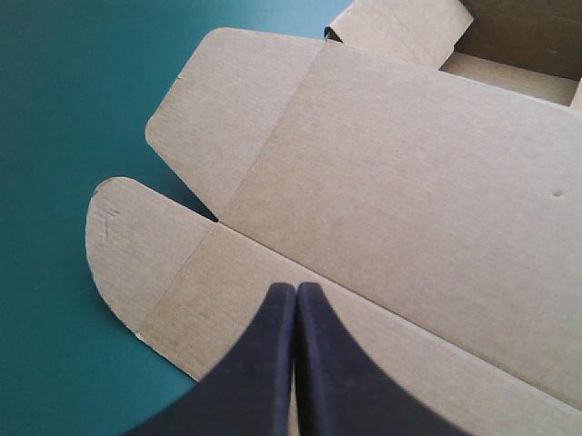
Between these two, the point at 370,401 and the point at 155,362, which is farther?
the point at 155,362

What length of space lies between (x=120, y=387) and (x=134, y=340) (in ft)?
0.105

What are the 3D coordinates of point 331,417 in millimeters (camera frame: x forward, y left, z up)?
(63, -6, -31)

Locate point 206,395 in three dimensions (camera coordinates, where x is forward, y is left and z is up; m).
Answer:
(0.069, 0.013, -0.030)

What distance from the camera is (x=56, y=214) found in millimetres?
394

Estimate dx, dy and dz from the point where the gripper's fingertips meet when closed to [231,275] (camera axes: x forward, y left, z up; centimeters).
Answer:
(20.9, 4.5, -2.6)

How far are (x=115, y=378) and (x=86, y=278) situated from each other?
8.8 centimetres

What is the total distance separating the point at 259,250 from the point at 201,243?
4.6 centimetres

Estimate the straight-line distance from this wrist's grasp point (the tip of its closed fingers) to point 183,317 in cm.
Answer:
21.9

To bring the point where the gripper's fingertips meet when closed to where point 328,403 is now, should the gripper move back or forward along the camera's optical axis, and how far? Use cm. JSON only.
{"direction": "back", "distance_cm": 5.5}

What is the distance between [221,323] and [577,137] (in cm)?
27.8

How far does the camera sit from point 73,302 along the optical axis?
33.9cm

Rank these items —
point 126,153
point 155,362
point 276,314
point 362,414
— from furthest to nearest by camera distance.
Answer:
point 126,153, point 155,362, point 276,314, point 362,414

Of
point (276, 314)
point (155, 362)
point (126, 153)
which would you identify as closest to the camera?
point (276, 314)

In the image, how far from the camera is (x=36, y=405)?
0.294 metres

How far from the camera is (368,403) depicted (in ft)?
0.221

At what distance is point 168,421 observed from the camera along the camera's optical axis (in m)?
0.061

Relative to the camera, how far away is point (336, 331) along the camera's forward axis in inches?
3.63

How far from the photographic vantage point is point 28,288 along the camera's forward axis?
35.0cm

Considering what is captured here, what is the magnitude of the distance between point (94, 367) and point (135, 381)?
3.3 cm

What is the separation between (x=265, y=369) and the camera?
7.8cm

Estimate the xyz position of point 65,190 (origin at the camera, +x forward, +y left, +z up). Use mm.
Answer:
(411, 204, 6)

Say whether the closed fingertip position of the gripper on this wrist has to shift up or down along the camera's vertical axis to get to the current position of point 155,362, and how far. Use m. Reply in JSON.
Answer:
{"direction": "down", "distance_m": 0.080}

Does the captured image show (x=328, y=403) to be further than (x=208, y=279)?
No

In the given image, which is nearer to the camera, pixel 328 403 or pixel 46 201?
pixel 328 403

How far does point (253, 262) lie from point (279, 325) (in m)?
0.243

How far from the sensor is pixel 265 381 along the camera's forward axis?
7.4 centimetres
